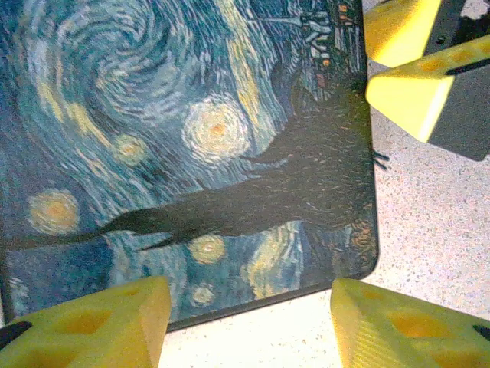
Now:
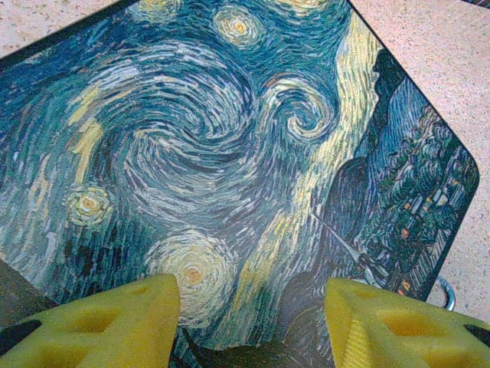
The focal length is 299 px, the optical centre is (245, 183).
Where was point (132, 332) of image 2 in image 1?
on the gripper
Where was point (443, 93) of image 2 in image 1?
out of view
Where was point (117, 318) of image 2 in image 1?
on the gripper
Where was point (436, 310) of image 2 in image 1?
on the gripper
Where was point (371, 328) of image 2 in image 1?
on the gripper
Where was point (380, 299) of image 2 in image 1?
on the gripper
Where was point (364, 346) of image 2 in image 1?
on the gripper
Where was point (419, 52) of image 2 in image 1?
out of view
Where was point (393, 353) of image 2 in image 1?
on the gripper
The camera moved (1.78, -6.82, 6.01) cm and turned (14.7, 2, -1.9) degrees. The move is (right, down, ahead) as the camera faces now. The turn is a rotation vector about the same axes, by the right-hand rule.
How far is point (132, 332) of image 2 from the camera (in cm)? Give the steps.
Match in image 1: it moves with the camera, so can't triangulate
Depth: about 6.3 cm
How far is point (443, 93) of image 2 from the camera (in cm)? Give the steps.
Match in image 1: out of view, so can't triangulate
Depth: about 31.2 cm
